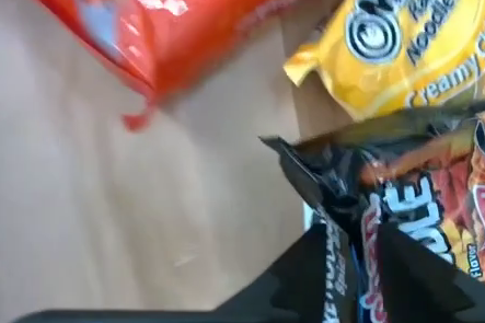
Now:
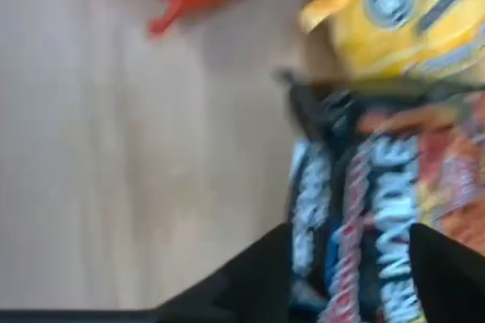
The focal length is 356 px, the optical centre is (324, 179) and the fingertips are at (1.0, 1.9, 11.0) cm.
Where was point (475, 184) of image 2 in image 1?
out of view
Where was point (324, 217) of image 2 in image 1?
[344, 287]
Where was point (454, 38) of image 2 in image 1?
[454, 56]
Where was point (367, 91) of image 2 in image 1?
[364, 140]
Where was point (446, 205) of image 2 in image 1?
[481, 241]
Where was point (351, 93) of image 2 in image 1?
[348, 146]
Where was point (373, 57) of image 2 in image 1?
[370, 96]
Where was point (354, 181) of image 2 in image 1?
[370, 238]
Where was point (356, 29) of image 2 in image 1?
[345, 71]
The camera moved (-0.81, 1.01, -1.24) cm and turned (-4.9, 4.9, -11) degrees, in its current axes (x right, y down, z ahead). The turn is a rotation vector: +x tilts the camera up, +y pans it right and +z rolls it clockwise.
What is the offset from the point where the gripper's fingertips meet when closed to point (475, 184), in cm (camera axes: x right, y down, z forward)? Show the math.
Match in image 1: out of view, so can't triangulate
Depth by eye ≈ 14.3 cm
Right of the camera = (x - centre x) × depth / focal length = (475 - 324) × 14.3 / 356 = 6.1 cm
Down from the camera = (y - centre y) × depth / focal length = (184 - 179) × 14.3 / 356 = 0.2 cm
From the fingertips = (right, down, depth) - fingertips = (6.1, 0.2, 14.3) - (1.0, 1.9, 11.0) = (5.1, -1.7, 3.3) cm
Would closing now pinch that exact spot? no
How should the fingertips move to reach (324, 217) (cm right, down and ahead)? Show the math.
Match in image 1: (344, 287)
Lens distortion: small
With the camera's turn undone = (344, 287) rotated by (4.9, -4.9, 11) degrees = (296, 254)
Parallax in y = 254 - 217 = 37 px
Pixels from centre = 254 - 179 = 75 px
Depth = (focal length × move down - pixels from centre × move ahead) / parallax = (356 × 1.01 - 75 × (-1.24)) / 37 = (359.56 - (-93)) / 37 = 452.56 / 37 = 12.2 cm
Right of the camera = (x - centre x) × depth / focal length = (324 - 324) × 12.2 / 356 = 0.0 cm
Down from the camera = (y - centre y) × depth / focal length = (217 - 179) × 12.2 / 356 = 1.3 cm
From the fingertips = (right, down, depth) - fingertips = (0.0, 1.3, 12.2) - (1.0, 1.9, 11.0) = (-1.0, -0.6, 1.2) cm
Would closing now pinch that exact spot? maybe
